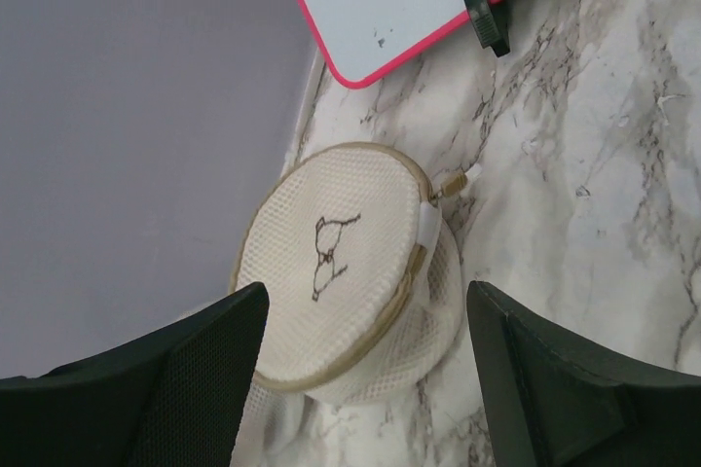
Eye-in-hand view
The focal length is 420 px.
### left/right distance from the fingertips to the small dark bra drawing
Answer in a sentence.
The left/right gap between the gripper fingers and the small dark bra drawing measures 25 millimeters to the left.

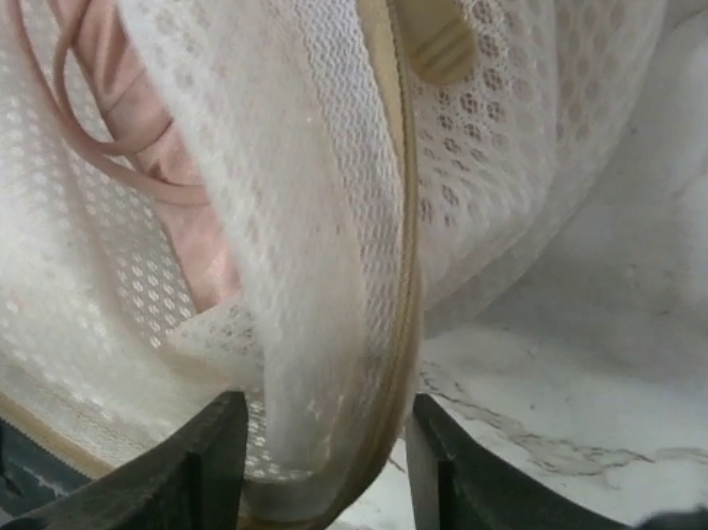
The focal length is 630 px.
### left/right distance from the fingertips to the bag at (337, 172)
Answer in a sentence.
The left/right gap between the gripper fingers and the bag measures 4 millimeters to the right.

